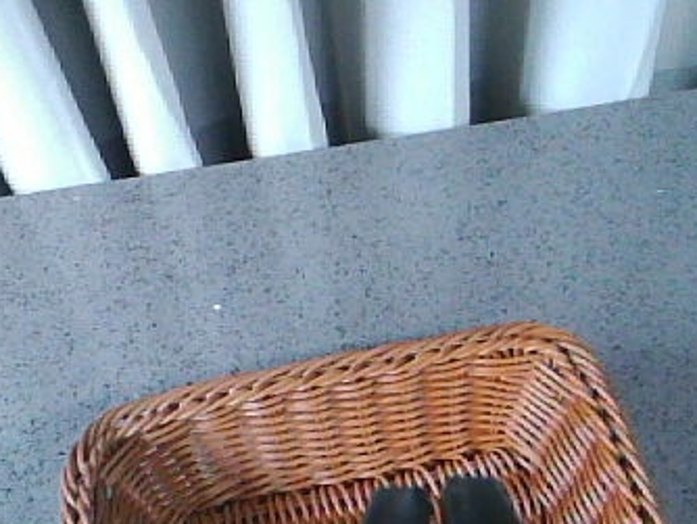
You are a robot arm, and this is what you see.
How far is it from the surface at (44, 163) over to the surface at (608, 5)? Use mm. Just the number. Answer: 352
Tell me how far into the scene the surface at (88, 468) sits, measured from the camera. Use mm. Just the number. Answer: 460
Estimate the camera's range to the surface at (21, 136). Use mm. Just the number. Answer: 628
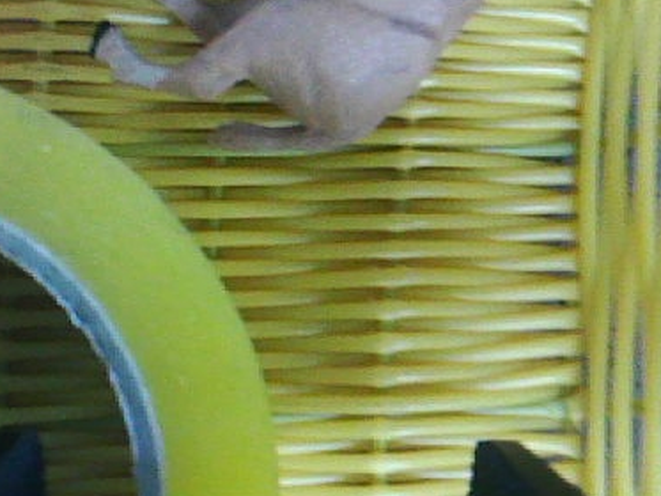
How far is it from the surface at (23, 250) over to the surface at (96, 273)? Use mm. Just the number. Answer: 10
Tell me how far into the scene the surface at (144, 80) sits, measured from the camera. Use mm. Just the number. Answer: 157
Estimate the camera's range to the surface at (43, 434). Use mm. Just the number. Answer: 154
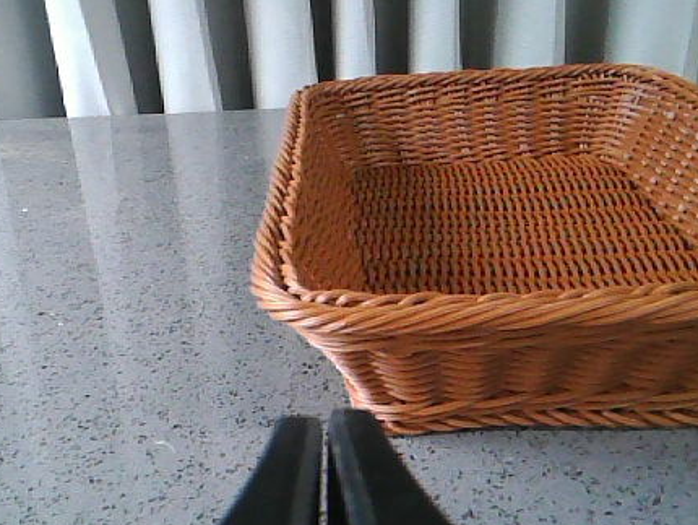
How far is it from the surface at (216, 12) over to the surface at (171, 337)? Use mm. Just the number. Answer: 444
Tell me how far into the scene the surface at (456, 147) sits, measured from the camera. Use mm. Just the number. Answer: 544
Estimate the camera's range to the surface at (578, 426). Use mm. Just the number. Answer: 311
